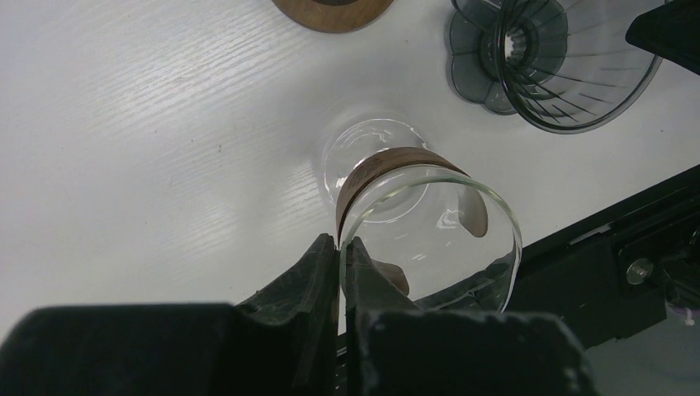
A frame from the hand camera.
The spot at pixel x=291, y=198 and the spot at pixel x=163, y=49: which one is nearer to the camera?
The spot at pixel x=163, y=49.

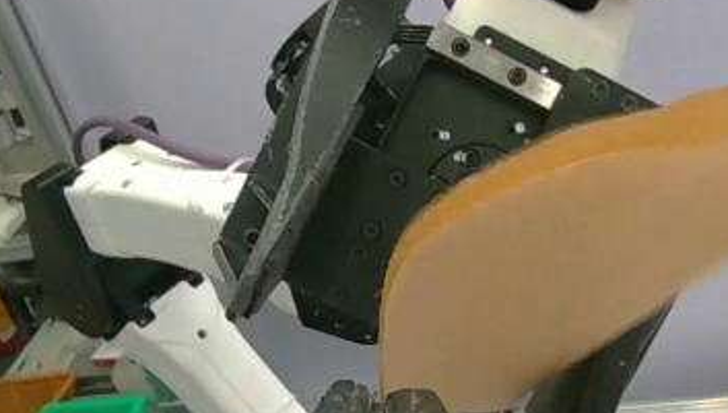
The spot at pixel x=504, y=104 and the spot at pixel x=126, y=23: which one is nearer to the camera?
The spot at pixel x=504, y=104.

